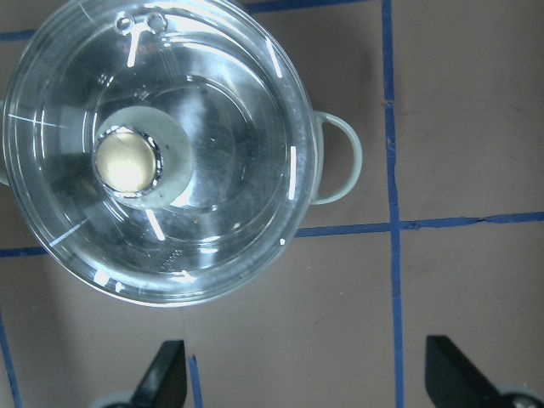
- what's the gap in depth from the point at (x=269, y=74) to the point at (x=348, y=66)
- Roughly 10.8 cm
